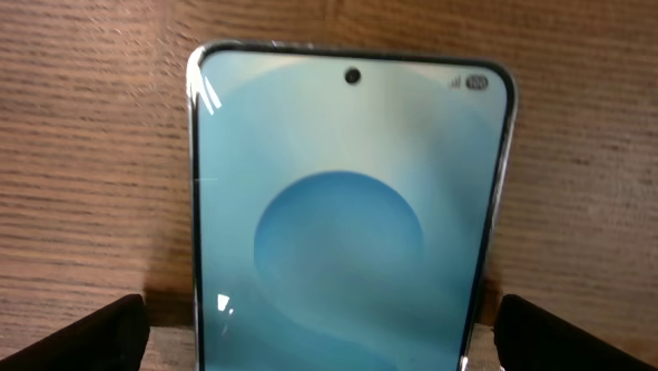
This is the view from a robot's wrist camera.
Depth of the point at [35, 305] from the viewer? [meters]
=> 0.099
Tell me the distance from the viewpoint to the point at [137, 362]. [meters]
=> 0.090
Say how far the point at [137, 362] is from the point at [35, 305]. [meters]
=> 0.037
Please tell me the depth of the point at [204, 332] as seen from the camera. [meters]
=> 0.096
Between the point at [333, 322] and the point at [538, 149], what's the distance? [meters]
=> 0.067
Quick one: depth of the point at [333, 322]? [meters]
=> 0.093
